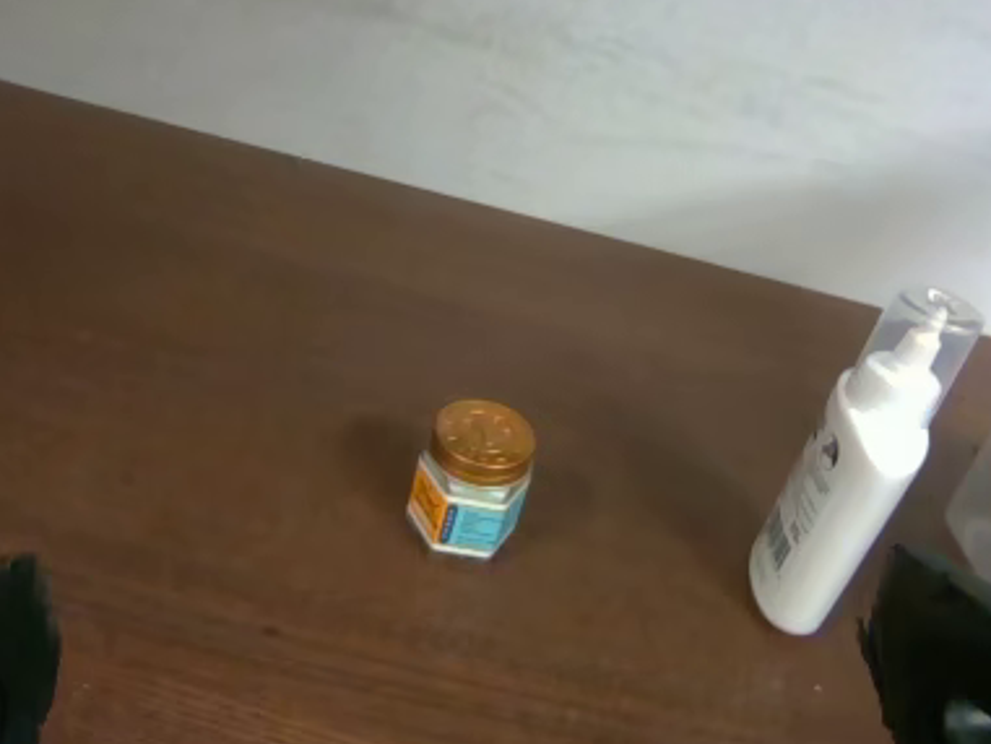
<question>Across the image, toward the small gold-lidded jar, which way does the white bottle need to go? Left or right? Return JSON.</question>
<answer>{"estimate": "left"}</answer>
<question>Would a 7.4 centimeters advance along the gripper axis move the fingertips beyond the level of the white bottle? Return JSON.</question>
<answer>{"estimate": false}</answer>
